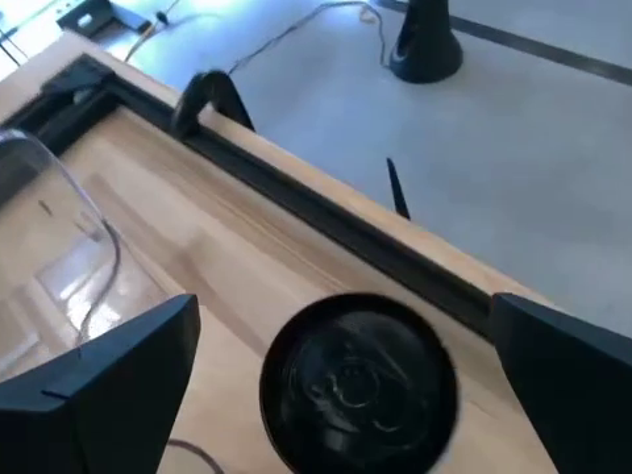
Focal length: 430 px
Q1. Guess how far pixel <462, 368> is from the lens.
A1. 26 centimeters

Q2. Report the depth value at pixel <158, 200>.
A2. 37 centimeters

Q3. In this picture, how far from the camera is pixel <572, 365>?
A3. 8 centimeters

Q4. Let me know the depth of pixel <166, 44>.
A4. 198 centimeters

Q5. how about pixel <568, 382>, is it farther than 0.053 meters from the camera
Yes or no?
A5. yes

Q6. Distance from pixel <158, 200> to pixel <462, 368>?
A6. 27 centimeters

